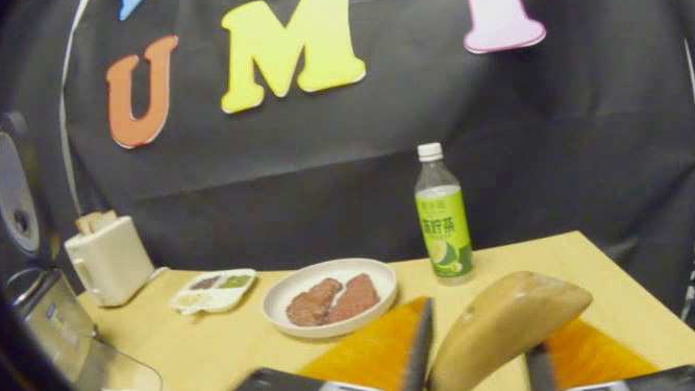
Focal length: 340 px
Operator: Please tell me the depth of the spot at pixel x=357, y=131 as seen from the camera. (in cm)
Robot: 67.6
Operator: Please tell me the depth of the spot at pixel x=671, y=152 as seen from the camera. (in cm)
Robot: 45.8
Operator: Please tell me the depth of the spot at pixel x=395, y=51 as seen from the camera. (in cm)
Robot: 62.3
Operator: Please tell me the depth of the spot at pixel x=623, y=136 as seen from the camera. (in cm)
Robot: 49.6
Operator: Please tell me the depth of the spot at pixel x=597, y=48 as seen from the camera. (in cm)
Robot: 47.3
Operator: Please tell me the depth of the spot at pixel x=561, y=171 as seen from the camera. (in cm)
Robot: 56.2
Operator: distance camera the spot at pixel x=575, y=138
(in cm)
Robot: 53.6
